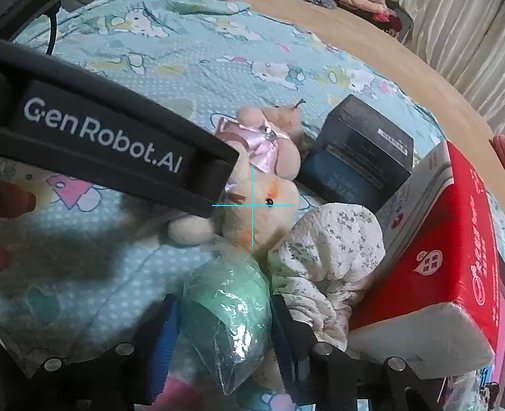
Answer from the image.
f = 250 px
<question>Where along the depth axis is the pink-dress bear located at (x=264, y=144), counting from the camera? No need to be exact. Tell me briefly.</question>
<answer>Maybe 17 centimetres.</answer>
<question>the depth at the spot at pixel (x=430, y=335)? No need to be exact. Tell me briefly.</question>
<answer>9 centimetres, roughly.</answer>
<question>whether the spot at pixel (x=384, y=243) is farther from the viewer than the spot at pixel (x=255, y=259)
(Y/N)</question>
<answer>Y</answer>
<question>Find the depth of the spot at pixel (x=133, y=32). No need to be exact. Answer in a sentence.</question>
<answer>I'd say 29 centimetres.</answer>
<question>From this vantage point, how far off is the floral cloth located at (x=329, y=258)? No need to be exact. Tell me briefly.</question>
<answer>11 centimetres.</answer>
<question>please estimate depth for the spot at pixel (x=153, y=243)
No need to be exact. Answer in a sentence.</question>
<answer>That's 14 centimetres.</answer>
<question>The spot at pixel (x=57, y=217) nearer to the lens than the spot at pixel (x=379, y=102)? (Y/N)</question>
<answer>Y</answer>
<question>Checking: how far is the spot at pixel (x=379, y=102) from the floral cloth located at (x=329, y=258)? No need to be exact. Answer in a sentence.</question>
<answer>I get 37 centimetres.</answer>
